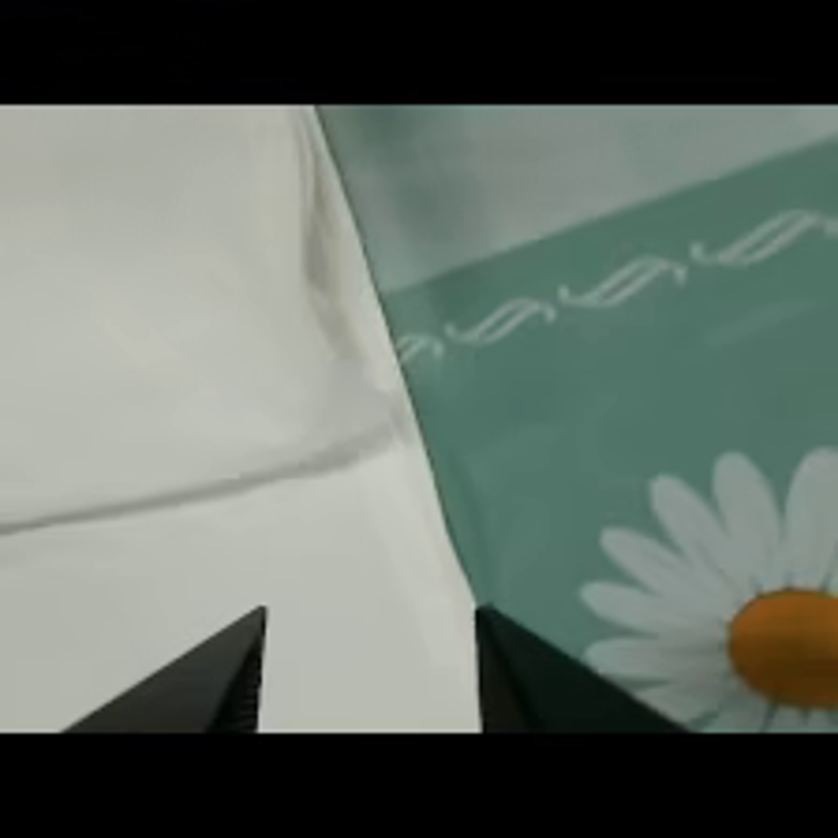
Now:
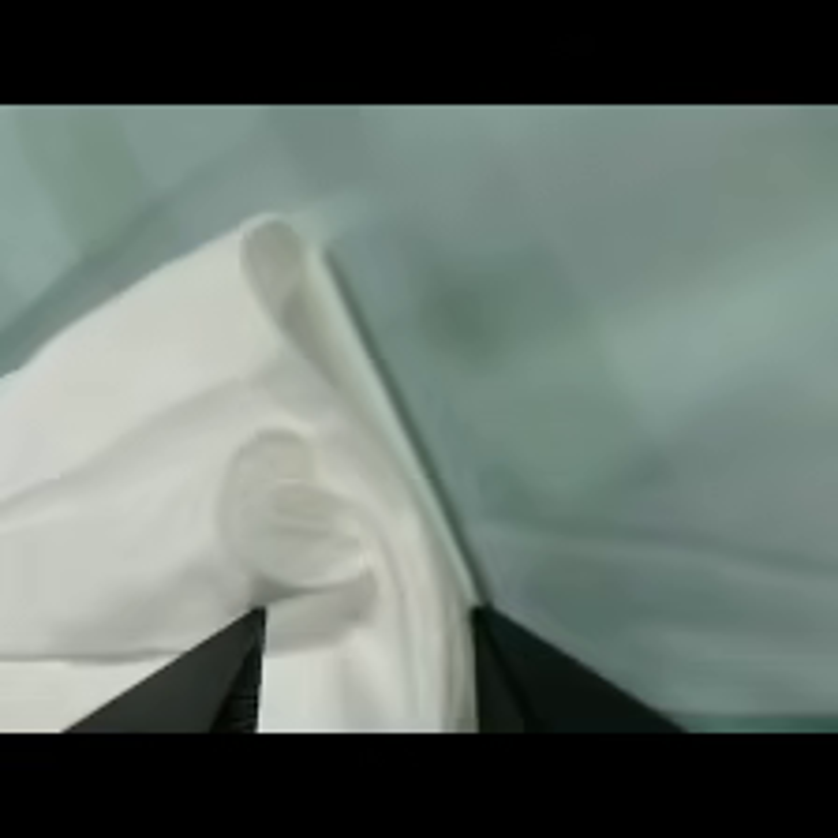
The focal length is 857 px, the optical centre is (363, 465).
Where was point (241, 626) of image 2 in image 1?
on the gripper
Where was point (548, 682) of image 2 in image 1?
on the gripper
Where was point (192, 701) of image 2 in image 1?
on the gripper
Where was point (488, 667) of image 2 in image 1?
on the gripper
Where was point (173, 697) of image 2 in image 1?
on the gripper
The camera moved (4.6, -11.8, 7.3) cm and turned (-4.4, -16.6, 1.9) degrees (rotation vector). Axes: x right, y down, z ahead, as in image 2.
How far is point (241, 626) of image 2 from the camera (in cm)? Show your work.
Same point in image 1: it moves with the camera, so can't triangulate
Depth by eye ≈ 17.9 cm
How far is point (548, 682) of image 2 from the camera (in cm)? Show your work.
Same point in image 1: it moves with the camera, so can't triangulate
Depth by eye ≈ 15.2 cm
